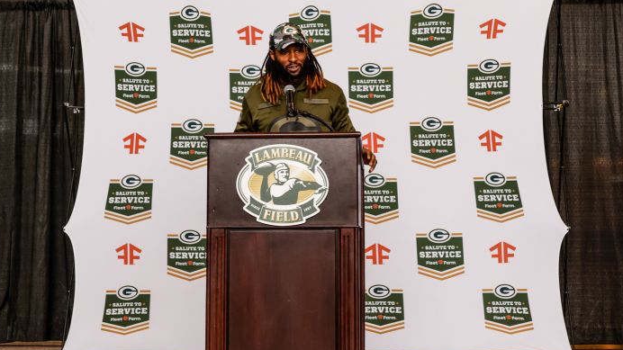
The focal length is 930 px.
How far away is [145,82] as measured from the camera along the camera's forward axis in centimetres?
607

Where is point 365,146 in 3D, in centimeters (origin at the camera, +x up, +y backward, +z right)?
(19, -593, 35)

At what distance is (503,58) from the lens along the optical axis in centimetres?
588

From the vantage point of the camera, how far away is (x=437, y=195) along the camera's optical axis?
594 centimetres

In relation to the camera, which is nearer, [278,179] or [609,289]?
[278,179]

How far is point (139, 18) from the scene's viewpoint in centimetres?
609

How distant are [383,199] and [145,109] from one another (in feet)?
5.44

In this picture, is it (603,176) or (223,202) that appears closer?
(223,202)

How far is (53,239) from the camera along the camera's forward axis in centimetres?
654

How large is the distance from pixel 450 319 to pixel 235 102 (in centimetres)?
197

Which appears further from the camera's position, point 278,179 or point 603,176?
point 603,176

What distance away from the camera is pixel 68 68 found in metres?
6.60

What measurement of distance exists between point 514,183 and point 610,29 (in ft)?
4.60

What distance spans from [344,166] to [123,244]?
2560mm

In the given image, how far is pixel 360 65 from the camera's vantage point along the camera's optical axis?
6011 mm

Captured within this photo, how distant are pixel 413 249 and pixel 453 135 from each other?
0.78 meters

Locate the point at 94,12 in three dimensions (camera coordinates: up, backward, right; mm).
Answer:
(1069, -6069, -1423)

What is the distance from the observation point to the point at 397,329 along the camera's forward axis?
5.89 metres

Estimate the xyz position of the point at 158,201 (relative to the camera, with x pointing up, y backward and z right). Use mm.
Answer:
(-166, -6050, -991)

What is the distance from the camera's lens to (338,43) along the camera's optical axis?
604 centimetres

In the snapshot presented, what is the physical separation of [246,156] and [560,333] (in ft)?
9.22
